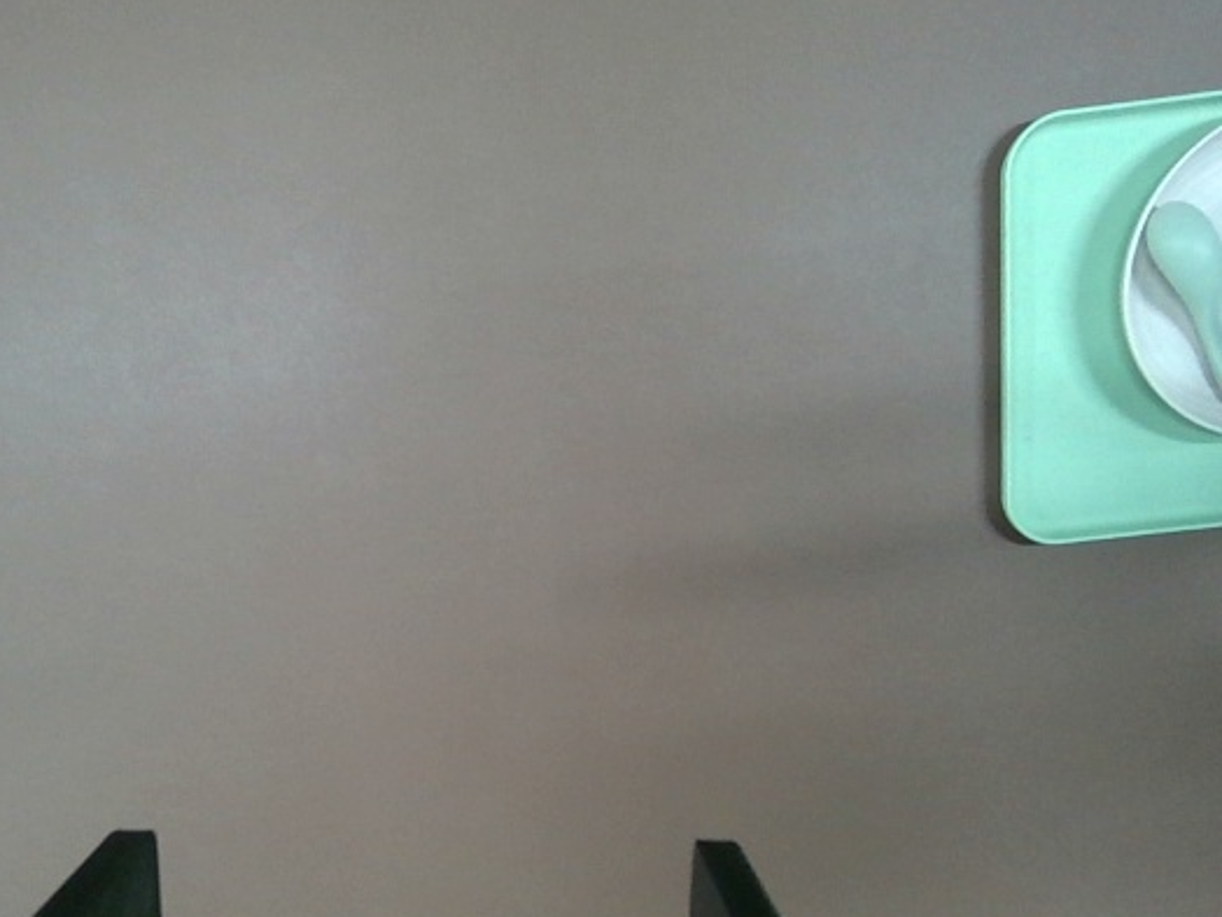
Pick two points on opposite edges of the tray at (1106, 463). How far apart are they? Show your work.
Physical size ≈ 26.7 cm
Edges: (1111, 106), (1111, 537)
Apparent size = 537 - 106 = 431 px
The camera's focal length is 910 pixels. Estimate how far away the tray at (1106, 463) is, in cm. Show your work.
Distance from the camera = focal length · physical size / apparent size = 910 · 26.7 / 431 = 56.4 cm
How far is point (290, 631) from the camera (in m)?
0.609
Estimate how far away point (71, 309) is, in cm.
57.3
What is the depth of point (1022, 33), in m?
0.538
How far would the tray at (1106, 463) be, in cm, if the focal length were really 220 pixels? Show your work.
Distance from the camera = focal length · physical size / apparent size = 220 · 26.7 / 431 = 13.6 cm
